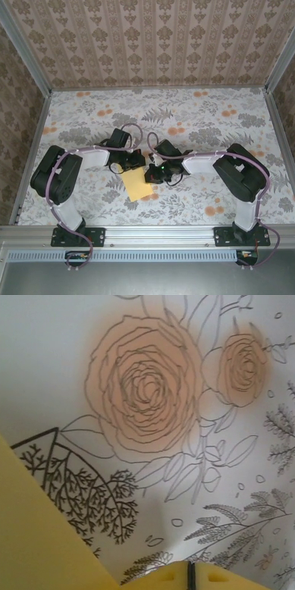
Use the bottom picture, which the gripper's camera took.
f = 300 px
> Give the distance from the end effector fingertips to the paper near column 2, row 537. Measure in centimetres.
It's 5.5 centimetres.
